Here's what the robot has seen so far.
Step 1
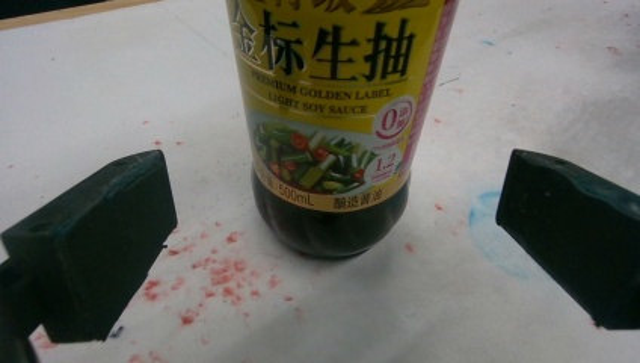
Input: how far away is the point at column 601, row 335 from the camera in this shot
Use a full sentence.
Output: The z-distance from the camera to the point at column 601, row 335 is 16.9 centimetres.
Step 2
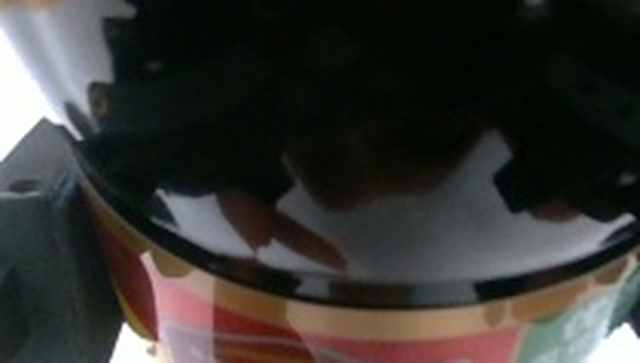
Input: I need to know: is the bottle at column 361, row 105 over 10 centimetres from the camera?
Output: No
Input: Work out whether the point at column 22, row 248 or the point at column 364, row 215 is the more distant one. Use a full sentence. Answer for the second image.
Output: From the camera's viewpoint, the farther of the point at column 22, row 248 and the point at column 364, row 215 is the point at column 22, row 248.
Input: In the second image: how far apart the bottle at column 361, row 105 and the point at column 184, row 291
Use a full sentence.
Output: The estimated distance from the point at column 184, row 291 to the bottle at column 361, row 105 is 3.1 centimetres.
